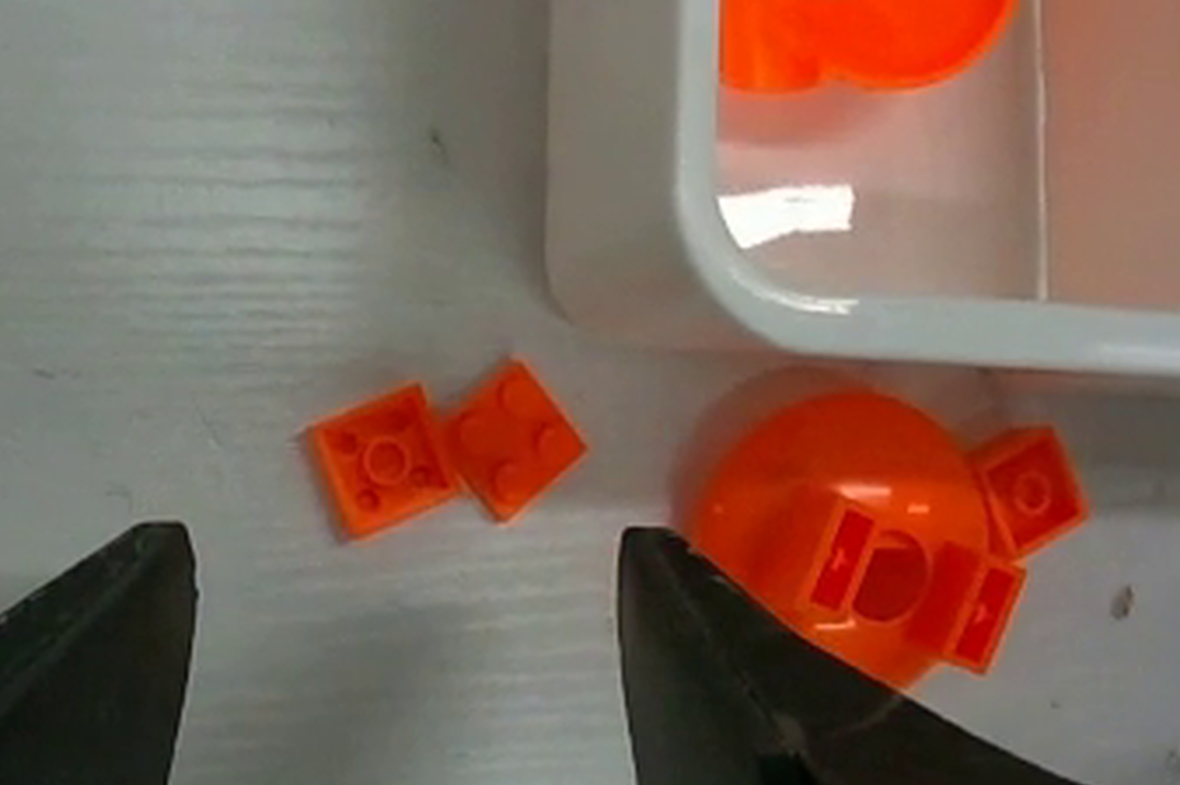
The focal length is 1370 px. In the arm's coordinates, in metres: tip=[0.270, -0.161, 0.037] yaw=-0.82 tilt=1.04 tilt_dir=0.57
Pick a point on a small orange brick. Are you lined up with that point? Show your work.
Small orange brick: pixel (511, 441)
Spot straight below the gripper: (360, 560)
Error right in the image ≈ 0.020 m
Error up in the image ≈ 0.016 m
Image right, in the arm's axes = (cos(yaw), sin(yaw)) = (cos(-0.82), sin(-0.82)) = (0.682, -0.731)
Image up, in the arm's axes = (-sin(yaw), cos(yaw)) = (0.731, 0.682)
Move = error right × image right + error up × image up = 0.020 × (0.682, -0.731) + 0.016 × (0.731, 0.682) = (0.025, -0.004) m
Goal = tip + move = (0.270, -0.161) + (0.025, -0.004) = (0.295, -0.165) m
Length of the move = √(0.025² + (-0.004)²) = 0.025 m
Lined up (within 0.02 m)? 0.025 ≥ 0.02, so no
